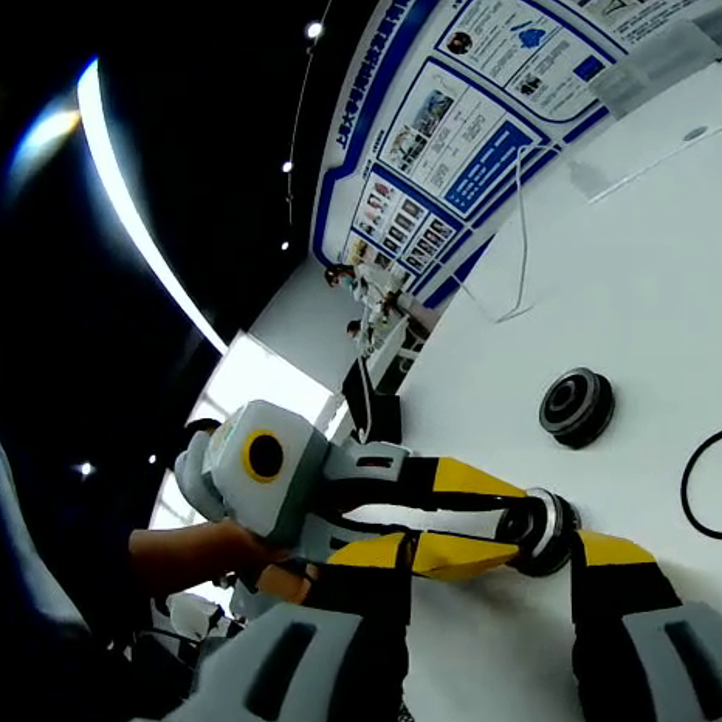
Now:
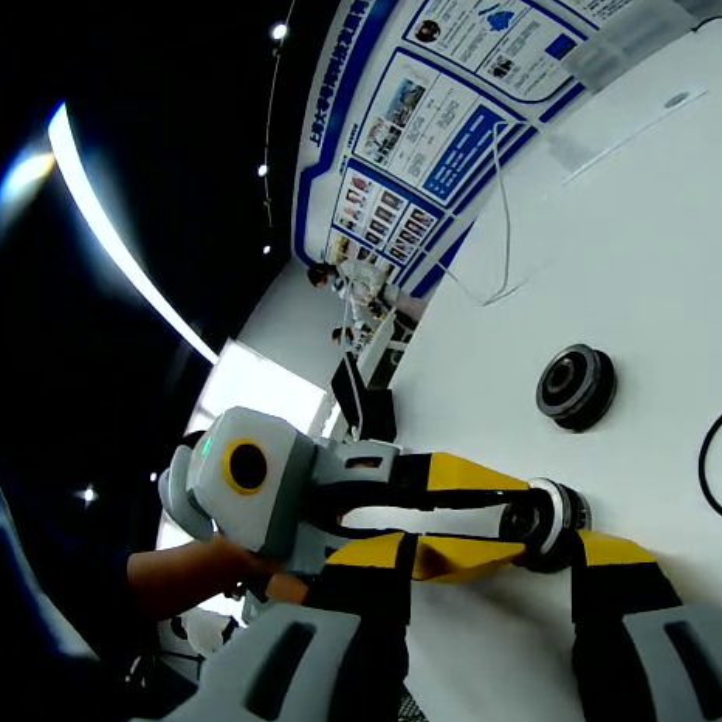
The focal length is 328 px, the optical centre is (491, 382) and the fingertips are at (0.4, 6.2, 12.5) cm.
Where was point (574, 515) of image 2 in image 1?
[566, 523]
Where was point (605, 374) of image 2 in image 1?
[603, 396]
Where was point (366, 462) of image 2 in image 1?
[377, 461]
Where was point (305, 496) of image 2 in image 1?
[316, 489]
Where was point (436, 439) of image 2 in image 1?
[440, 446]
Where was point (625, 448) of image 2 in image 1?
[616, 466]
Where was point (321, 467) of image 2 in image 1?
[333, 463]
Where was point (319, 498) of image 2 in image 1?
[329, 491]
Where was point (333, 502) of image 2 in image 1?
[342, 497]
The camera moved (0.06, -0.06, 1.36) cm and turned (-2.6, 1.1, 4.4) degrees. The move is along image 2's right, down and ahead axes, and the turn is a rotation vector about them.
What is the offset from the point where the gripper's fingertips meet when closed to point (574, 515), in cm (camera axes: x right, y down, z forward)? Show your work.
In image 1: (566, 523)
Lens distortion: too large to triangulate
Depth ≈ 12.3 cm
Right of the camera ≈ 3.4 cm
Down from the camera ≈ 5.4 cm
From the fingertips = (right, down, depth) - fingertips = (3.4, 5.4, 12.3) - (0.4, 6.2, 12.5) = (3.0, -0.8, -0.2) cm
Between the fingers? maybe
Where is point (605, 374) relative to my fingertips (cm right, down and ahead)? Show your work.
In image 1: (603, 396)
Lens distortion: small
Without the rotation = (603, 396) rotated by (2.6, -1.1, -4.4) degrees = (596, 373)
Disparity in x = 596 - 605 = -9 px, too small to triangulate
Depth ≈ 14.9 cm
Right of the camera ≈ 5.4 cm
Down from the camera ≈ -0.4 cm
From the fingertips = (right, down, depth) - fingertips = (5.4, -0.4, 14.9) - (0.4, 6.2, 12.5) = (5.0, -6.6, 2.4) cm
Between the fingers? no
